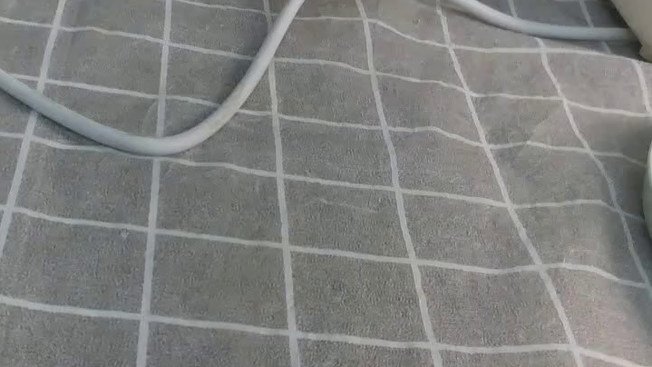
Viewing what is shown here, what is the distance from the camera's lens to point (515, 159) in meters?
0.357

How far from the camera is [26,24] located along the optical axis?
337 millimetres

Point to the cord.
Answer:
(160, 147)

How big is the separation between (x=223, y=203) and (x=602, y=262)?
0.145 m

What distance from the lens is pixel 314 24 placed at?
1.292 ft

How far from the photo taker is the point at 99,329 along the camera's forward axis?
233 millimetres

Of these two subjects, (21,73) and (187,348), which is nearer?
(187,348)

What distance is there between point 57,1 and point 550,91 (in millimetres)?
230

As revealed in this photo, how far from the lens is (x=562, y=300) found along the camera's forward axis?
0.977ft

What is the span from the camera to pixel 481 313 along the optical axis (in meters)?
0.283

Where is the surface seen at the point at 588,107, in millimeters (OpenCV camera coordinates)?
(121, -34, 402)

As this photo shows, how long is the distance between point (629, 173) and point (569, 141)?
28mm

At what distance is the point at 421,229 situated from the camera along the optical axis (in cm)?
30.6

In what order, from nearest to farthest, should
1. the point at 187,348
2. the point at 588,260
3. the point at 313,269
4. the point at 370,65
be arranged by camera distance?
the point at 187,348 < the point at 313,269 < the point at 588,260 < the point at 370,65

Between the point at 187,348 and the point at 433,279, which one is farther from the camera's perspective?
the point at 433,279

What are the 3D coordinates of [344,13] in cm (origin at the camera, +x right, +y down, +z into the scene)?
(0.8, -8.3, 41.0)

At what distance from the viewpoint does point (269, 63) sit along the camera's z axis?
1.182 ft

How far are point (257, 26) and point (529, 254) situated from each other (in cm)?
16.1
